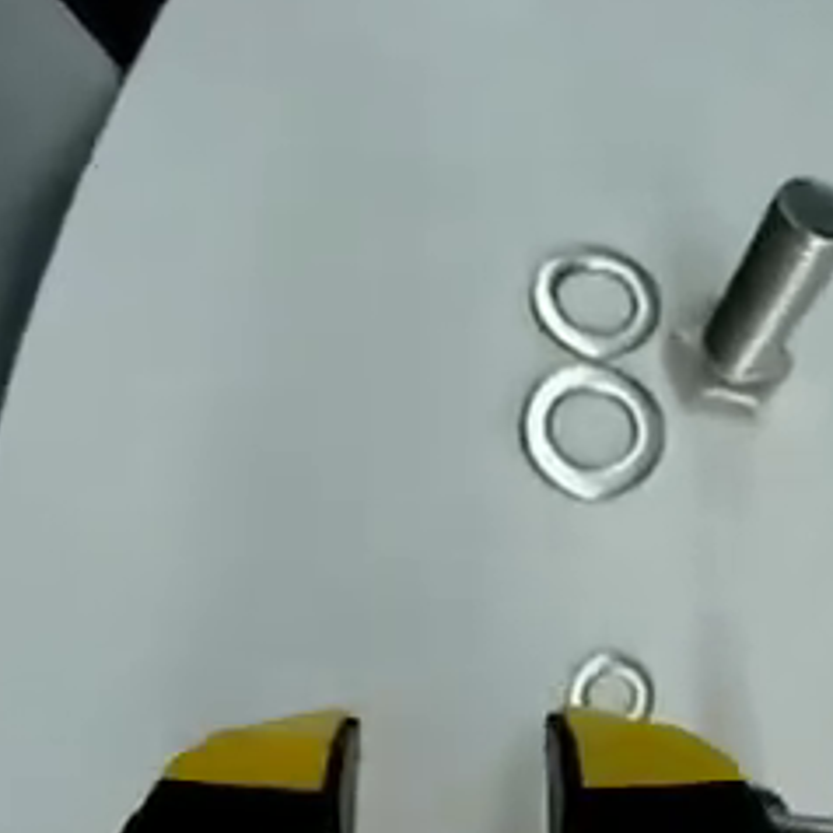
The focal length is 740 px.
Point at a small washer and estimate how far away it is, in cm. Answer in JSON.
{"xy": [589, 264], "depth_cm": 20.7}
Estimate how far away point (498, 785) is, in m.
0.144
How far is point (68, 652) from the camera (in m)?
0.158
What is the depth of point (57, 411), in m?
0.190
